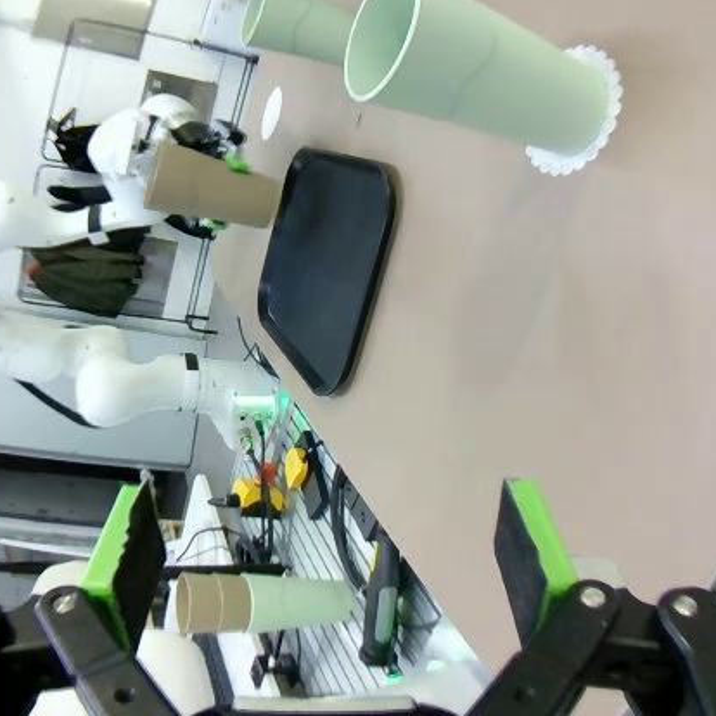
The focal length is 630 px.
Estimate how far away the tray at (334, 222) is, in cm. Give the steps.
Actual size: about 26.4 cm
Edges: (297, 370), (350, 158)
Size in pixels = sqrt((350 - 297)^2 + (370 - 158)^2) = 219 px
Depth = focal length * actual size / size in pixels = 630 * 26.4 / 219 = 75.9 cm
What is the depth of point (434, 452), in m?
0.51
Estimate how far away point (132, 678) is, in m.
0.08
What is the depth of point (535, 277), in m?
0.42
